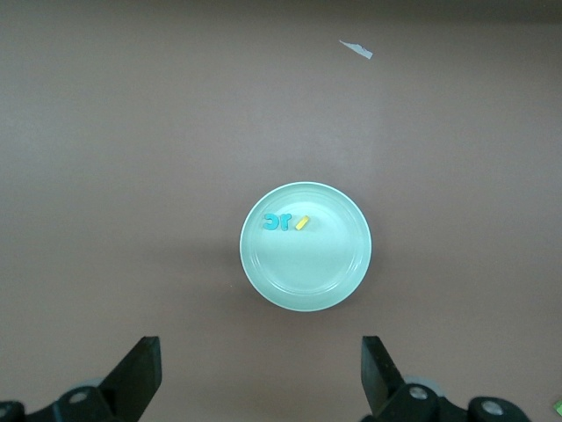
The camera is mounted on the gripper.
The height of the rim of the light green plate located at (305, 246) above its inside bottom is 0.7 inches.
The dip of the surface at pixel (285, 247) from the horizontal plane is 1 deg.
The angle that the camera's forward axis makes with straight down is 4 deg.
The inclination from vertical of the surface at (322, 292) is 63 deg.
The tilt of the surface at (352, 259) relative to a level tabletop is 22 deg.
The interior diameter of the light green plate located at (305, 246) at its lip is 7.3 inches.
